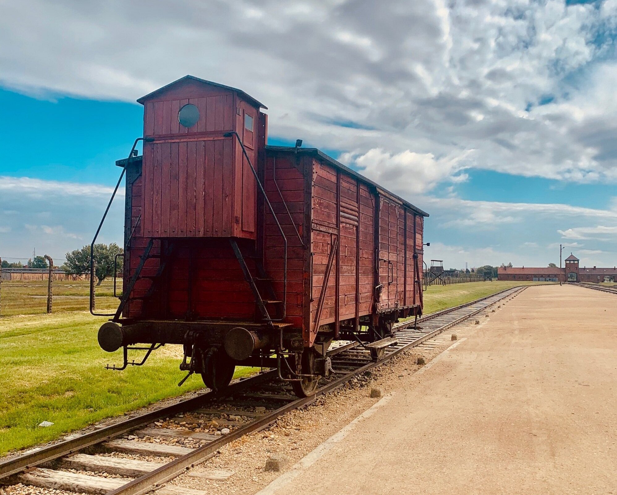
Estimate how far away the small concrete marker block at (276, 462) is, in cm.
521.9
